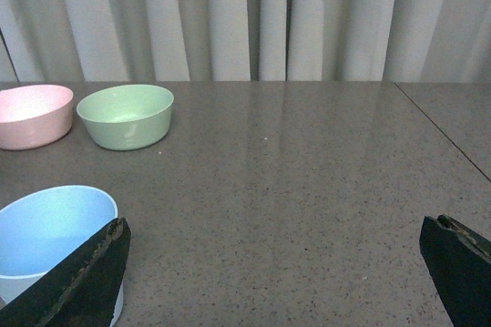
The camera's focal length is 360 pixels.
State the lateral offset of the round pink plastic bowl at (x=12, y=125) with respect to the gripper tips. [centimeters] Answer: Just about 26.0 centimeters to the left.
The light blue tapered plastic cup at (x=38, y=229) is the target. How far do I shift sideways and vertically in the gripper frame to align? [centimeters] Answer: It's 13.7 centimeters to the left and 9.7 centimeters down in the gripper's frame.
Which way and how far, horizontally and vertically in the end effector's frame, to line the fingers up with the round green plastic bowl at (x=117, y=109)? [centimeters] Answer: The sideways and vertical offset from the gripper's axis to the round green plastic bowl at (x=117, y=109) is 17.1 centimeters to the left and 13.9 centimeters down.
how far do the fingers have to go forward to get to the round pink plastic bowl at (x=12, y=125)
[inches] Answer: Close to 11.1 inches.
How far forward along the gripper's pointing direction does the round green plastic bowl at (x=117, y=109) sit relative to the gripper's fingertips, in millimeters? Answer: Approximately 377 millimeters.
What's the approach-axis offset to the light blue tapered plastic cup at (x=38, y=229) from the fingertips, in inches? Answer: About 3.9 inches, forward only.
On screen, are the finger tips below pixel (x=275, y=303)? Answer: No.
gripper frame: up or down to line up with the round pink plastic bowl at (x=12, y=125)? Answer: To aim directly at the round pink plastic bowl at (x=12, y=125), the end effector must shift, in its own frame, down.
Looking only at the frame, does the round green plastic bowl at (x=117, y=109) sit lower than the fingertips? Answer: No.
